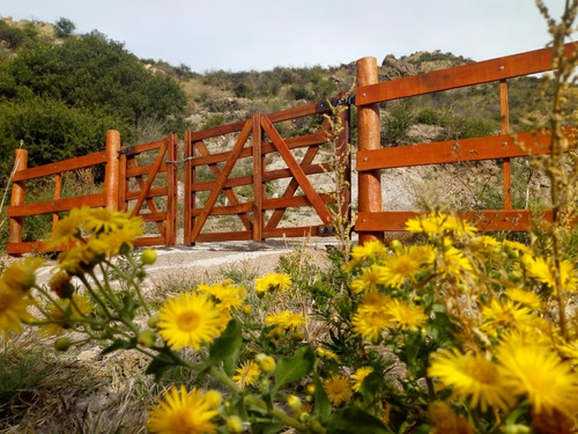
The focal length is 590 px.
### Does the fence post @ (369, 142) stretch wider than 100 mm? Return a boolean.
True

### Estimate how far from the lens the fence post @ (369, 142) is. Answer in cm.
444.2 cm

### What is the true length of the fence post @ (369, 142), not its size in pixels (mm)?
1386 mm

